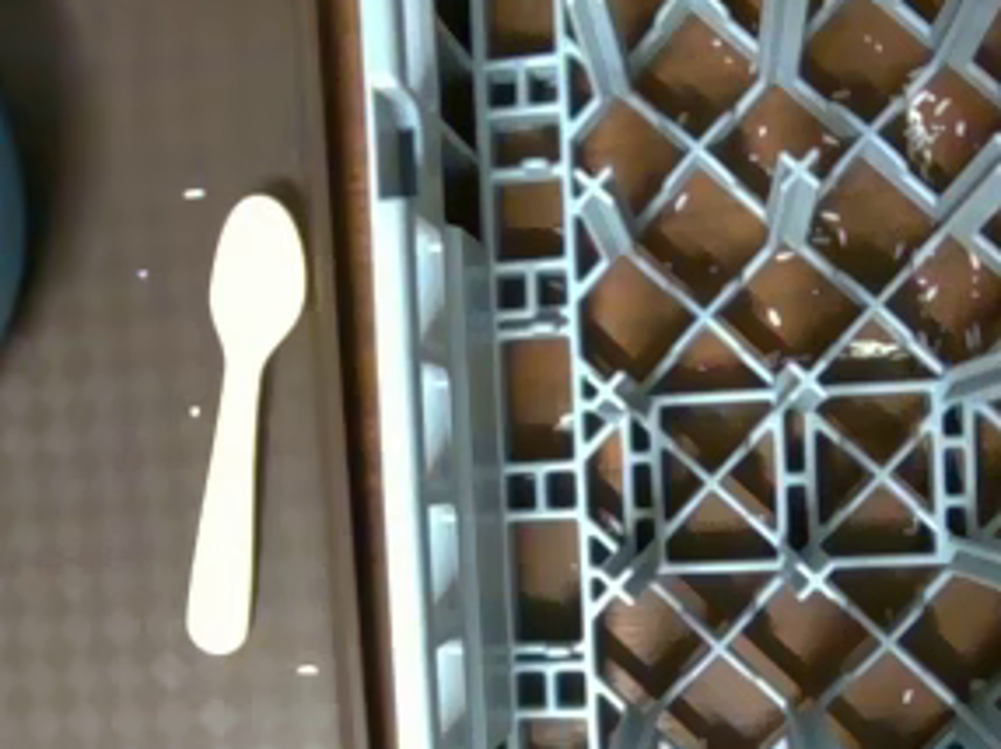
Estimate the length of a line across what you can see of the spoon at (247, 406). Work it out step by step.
Actual size ≈ 16.1 cm
Endpoints: (229, 654), (264, 197)
Size in the image = √((264 − 229)² + (654 − 197)²) = 458 px
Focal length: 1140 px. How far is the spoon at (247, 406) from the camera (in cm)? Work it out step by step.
Depth = focal length × actual size / size in the image = 1140 × 16.1 / 458 = 40.1 cm
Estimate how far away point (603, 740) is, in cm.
38.7
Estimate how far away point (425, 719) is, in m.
0.303
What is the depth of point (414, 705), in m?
0.303
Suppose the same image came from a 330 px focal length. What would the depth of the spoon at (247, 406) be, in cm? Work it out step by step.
Depth = focal length × actual size / size in the image = 330 × 16.1 / 458 = 11.6 cm
